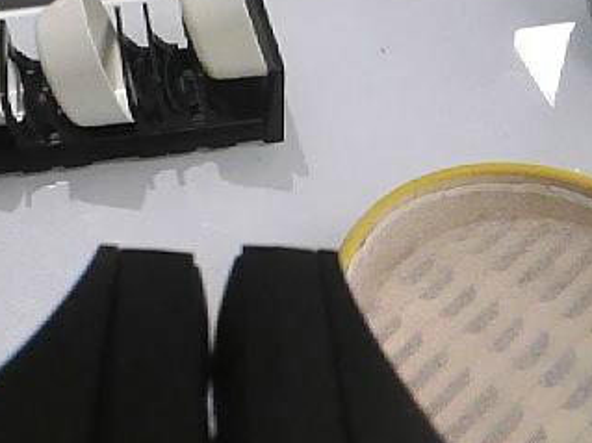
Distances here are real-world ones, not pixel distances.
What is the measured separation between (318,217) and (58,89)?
0.221 m

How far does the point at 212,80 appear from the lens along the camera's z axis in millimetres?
735

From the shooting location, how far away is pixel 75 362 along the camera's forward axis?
0.086 m

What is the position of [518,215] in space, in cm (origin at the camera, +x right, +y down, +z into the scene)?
(13.5, -0.5, 57.5)

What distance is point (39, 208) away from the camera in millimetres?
700

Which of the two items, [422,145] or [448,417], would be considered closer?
[448,417]

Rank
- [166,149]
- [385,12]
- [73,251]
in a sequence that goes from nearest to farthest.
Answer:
[73,251], [166,149], [385,12]

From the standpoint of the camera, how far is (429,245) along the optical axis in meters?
0.565

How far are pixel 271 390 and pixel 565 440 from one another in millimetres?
433

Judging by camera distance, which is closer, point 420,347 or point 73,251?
point 420,347

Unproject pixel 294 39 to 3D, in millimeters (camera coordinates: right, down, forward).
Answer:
(-1, -170, 841)

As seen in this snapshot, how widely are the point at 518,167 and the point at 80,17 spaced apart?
33.0 cm

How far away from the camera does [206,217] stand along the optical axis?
2.302 feet

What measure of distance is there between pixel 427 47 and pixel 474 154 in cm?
13.8

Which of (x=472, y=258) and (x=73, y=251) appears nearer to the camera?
(x=472, y=258)

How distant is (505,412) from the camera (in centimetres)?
49.9

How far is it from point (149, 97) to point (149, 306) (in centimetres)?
66.0

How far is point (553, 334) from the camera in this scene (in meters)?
0.531

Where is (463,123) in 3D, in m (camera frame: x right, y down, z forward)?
(0.140, -0.083, 0.776)

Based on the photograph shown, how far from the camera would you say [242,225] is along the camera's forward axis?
69.7cm

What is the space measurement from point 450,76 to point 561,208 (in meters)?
0.272

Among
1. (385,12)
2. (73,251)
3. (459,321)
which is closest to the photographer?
(459,321)

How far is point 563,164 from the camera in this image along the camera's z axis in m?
0.748
